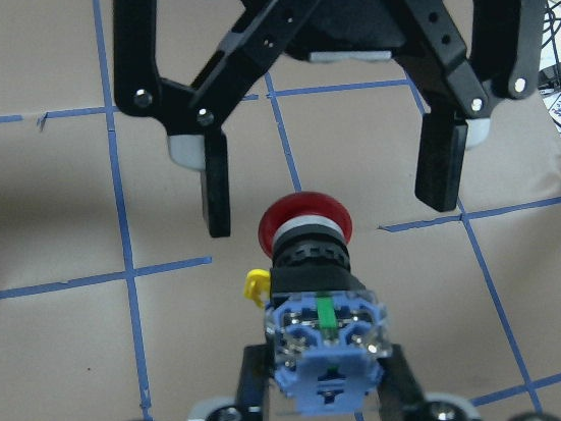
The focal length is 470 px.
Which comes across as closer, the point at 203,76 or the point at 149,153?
the point at 203,76

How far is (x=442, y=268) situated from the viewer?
657 mm

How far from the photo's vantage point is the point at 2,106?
2.114ft

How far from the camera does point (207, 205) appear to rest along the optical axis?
0.164 m

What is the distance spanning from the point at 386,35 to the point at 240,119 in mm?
556

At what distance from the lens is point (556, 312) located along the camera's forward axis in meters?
0.659

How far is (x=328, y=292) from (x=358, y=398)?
3.4cm

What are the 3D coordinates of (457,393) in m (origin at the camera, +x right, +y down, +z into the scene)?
(0.224, 0.232, 0.595)

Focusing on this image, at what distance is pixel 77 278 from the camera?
0.577 metres

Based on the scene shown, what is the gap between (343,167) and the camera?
2.270 ft

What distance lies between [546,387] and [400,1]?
0.640 m

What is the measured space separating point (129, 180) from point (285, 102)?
0.849 ft

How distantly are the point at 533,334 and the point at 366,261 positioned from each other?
251 mm

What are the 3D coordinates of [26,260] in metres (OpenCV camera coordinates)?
(-0.306, 0.060, 0.575)

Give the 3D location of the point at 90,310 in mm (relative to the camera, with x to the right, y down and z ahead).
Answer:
(-225, 118, 565)

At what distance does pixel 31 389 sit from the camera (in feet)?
1.723

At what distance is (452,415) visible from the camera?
0.111m

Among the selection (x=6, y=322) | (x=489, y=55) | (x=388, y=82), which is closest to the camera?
(x=489, y=55)

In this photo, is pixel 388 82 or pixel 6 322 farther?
pixel 388 82

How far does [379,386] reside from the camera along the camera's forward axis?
0.496 feet

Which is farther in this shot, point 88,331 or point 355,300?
point 88,331

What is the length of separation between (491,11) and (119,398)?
0.531 m

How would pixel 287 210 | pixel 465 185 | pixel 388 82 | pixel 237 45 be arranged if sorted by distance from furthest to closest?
pixel 388 82 > pixel 465 185 > pixel 287 210 > pixel 237 45
